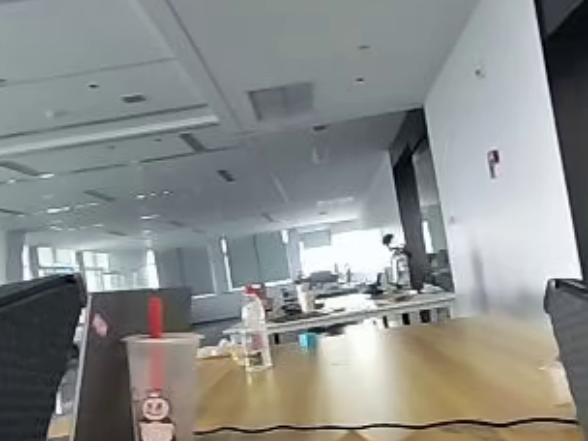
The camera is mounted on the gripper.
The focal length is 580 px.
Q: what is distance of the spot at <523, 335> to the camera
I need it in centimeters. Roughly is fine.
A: Approx. 127 centimeters
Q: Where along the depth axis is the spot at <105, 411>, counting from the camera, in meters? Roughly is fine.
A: Approx. 0.62 meters
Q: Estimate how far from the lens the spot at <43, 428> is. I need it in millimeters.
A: Approx. 81 millimeters
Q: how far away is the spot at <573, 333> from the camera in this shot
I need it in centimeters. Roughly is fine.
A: Approx. 8 centimeters
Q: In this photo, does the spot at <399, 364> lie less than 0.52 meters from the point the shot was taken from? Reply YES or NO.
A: NO
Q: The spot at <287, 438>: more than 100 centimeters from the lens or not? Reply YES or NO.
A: NO
